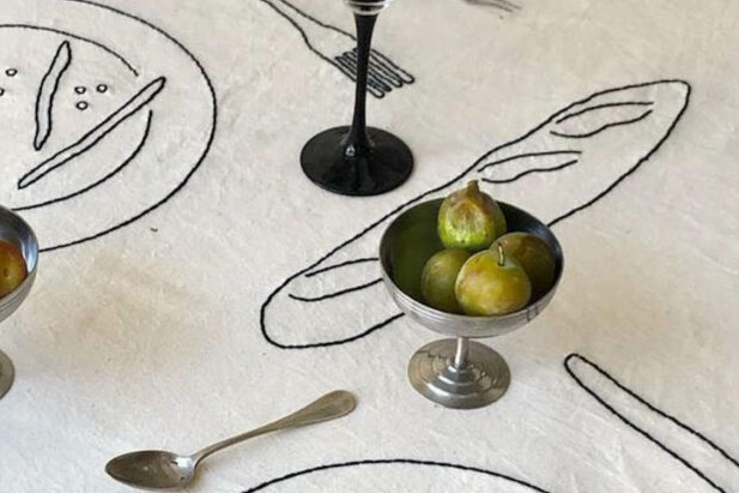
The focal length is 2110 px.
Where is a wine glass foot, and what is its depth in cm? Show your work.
Position in the image: (356, 166)
Edge pixels: (300, 158), (411, 166)
Apparent span = sqrt((411 - 300)**2 + (166 - 158)**2) = 111 px
Physical span ~ 6.5 cm
Depth = focal length * physical span / apparent span = 2110 * 6.5 / 111 = 123.6 cm
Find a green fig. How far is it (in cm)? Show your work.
Position in the image: (492, 284)
Edge pixels: (455, 284), (531, 286)
Apparent span = sqrt((531 - 455)**2 + (286 - 284)**2) = 76 px
Physical span ~ 3.7 cm
Depth = focal length * physical span / apparent span = 2110 * 3.7 / 76 = 102.7 cm
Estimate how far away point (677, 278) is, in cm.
117.7
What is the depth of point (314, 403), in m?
1.093
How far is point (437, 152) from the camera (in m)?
1.253
